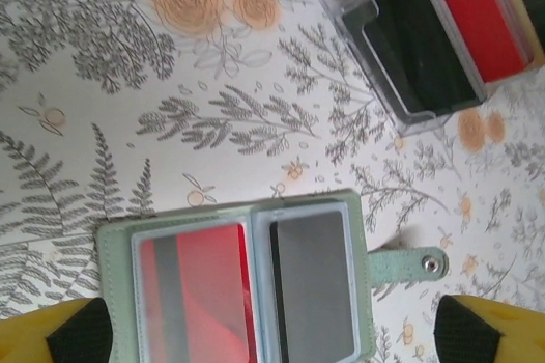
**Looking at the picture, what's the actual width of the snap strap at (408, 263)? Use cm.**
about 2.1 cm

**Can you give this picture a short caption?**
Open green card holder on a botanical-print surface

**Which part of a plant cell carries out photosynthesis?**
The chloroplast

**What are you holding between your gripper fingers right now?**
Nothing

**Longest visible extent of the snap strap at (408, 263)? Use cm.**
about 4.9 cm

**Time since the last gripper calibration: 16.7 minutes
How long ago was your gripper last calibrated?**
16.7 minutes

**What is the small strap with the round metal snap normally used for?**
Fastening the case shut

